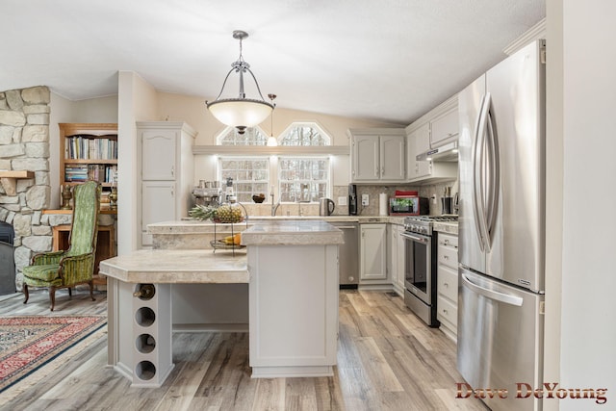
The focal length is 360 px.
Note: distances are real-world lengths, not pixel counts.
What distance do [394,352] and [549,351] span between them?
1.44 m

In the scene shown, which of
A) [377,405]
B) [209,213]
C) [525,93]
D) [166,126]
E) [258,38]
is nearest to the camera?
[525,93]

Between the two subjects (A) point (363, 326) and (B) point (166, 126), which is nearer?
(A) point (363, 326)

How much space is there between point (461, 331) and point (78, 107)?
5.64 metres

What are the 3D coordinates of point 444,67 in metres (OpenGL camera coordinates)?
(1.24, 1.26, -3.29)

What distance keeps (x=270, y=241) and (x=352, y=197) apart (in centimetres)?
327

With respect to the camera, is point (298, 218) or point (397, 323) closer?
point (397, 323)

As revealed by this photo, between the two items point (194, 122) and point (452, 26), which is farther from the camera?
point (194, 122)

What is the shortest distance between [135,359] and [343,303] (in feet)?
7.99

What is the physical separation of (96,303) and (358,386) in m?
3.37

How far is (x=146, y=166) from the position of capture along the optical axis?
4.72m

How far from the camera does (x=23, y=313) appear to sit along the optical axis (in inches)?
148

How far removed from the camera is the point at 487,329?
76.0 inches

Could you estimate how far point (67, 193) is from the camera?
4812 millimetres

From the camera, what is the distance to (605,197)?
1268 millimetres

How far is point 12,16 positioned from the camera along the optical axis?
318 centimetres

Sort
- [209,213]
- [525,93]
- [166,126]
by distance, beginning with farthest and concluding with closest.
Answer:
1. [166,126]
2. [209,213]
3. [525,93]

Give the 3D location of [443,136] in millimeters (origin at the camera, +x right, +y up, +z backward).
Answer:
(1416, 726, -3779)

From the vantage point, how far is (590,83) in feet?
4.20

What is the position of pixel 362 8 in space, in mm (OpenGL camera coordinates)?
(381, 1383, -2529)

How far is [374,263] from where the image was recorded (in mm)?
4793

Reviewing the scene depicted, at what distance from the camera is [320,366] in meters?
2.31

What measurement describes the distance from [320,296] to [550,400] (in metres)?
1.23
